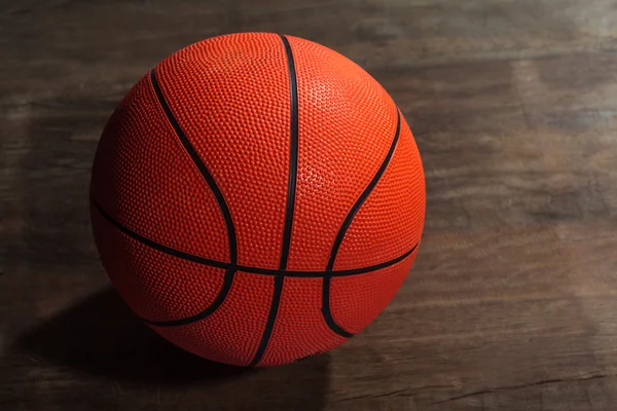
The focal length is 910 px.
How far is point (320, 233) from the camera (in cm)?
64.3
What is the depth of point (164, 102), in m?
0.665
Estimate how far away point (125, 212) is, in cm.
66.2
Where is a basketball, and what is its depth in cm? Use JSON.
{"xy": [256, 199], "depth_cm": 63.0}
